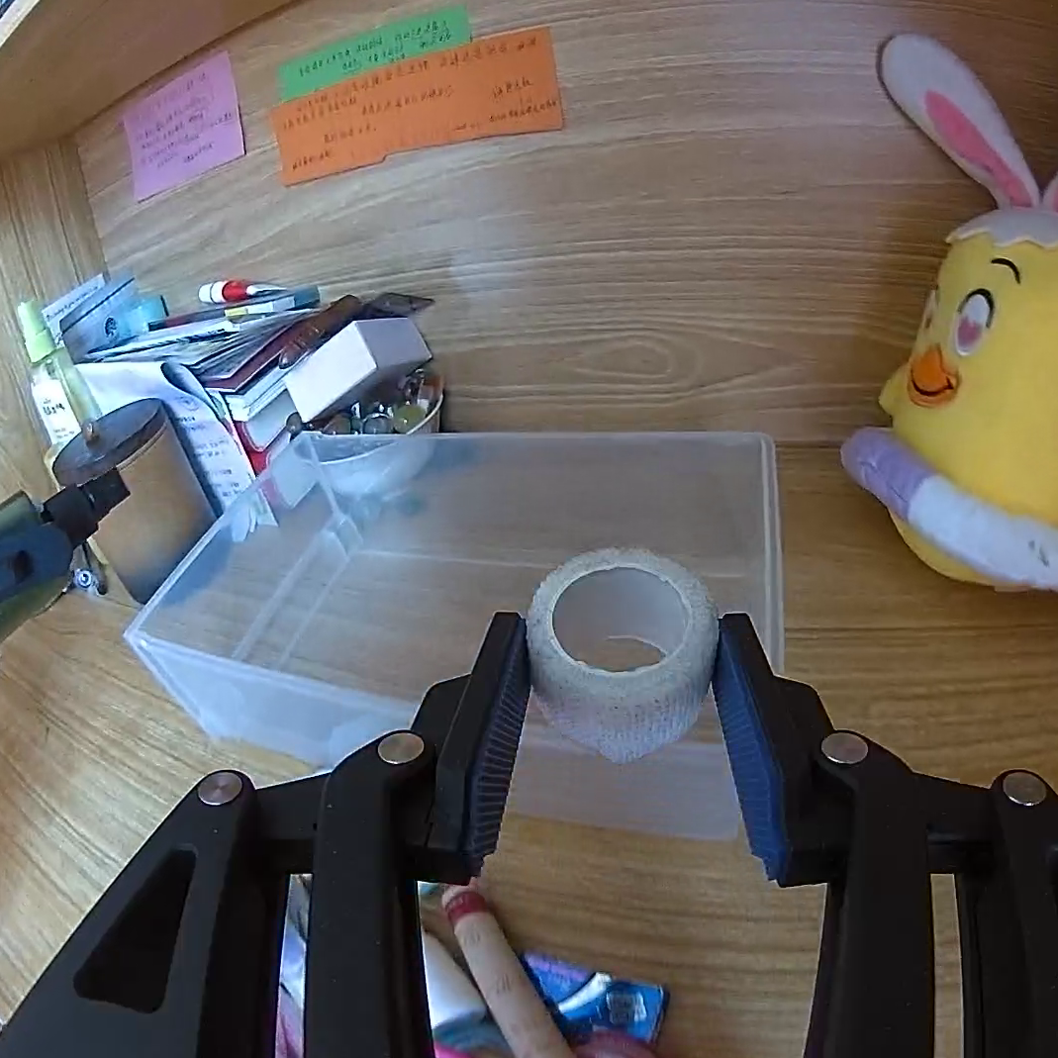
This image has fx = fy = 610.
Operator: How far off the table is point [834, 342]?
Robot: 7.3cm
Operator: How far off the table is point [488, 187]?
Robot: 17.9cm
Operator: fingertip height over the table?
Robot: 11.3cm
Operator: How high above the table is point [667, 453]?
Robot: 6.6cm
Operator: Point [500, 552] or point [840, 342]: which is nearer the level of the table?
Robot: Point [500, 552]
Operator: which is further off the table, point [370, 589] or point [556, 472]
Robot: Point [556, 472]
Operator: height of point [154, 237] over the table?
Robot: 21.3cm
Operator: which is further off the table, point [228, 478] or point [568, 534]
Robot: Point [228, 478]
